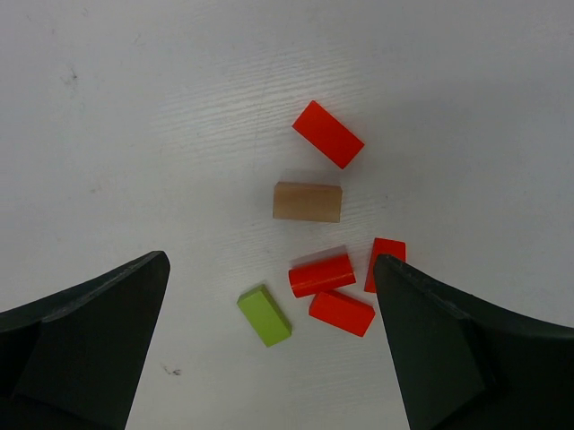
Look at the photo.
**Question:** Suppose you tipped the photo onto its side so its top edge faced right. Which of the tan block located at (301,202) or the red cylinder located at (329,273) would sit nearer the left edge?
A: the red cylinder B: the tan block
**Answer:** A

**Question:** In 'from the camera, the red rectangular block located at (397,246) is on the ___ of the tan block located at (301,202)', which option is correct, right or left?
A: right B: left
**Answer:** A

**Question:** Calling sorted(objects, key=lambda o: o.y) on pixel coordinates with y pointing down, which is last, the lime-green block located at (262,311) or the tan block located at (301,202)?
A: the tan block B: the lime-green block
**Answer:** B

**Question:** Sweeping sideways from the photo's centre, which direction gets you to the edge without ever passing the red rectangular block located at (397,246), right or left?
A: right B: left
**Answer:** B

